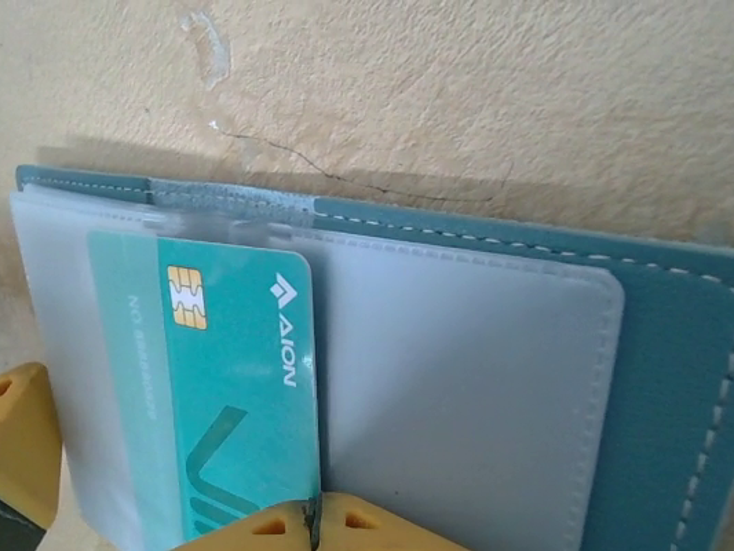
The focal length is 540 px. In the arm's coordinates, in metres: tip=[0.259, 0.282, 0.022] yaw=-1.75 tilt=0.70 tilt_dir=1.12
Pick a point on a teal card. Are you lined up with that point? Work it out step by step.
Teal card: at (223, 373)
Where the gripper would land if it went straight down: (356, 493)
Offset right in the image ≈ -0.020 m
Offset up in the image ≈ 0.023 m
Image right, in the arm's axes = (cos(yaw), sin(yaw)) = (cos(-1.75), sin(-1.75)) = (-0.178, -0.984)
Image up, in the arm's axes = (-sin(yaw), cos(yaw)) = (0.984, -0.178)
Move = offset right * image right + offset up * image up = -0.020 * (-0.178, -0.984) + 0.023 * (0.984, -0.178) = (0.026, 0.016) m
Goal = tip + move = (0.259, 0.282) + (0.026, 0.016) = (0.285, 0.298) m
Distance to move = sqrt(0.026^2 + 0.016^2) = 0.031 m
Lined up (within 0.02 m)? 0.031 >= 0.02, so no
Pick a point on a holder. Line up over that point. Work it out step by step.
Holder: at (676, 415)
Where the gripper would land if it went straight down: (356, 493)
Offset right in the image ≈ 0.047 m
Offset up in the image ≈ 0.032 m
Image right, in the arm's axes = (cos(yaw), sin(yaw)) = (cos(-1.75), sin(-1.75)) = (-0.178, -0.984)
Image up, in the arm's axes = (-sin(yaw), cos(yaw)) = (0.984, -0.178)
Move = offset right * image right + offset up * image up = 0.047 * (-0.178, -0.984) + 0.032 * (0.984, -0.178) = (0.023, -0.052) m
Goal = tip + move = (0.259, 0.282) + (0.023, -0.052) = (0.282, 0.230) m
Distance to move = sqrt(0.023^2 + (-0.052)^2) = 0.057 m
Already lined up (within 0.02 m)? 0.057 >= 0.02, so no
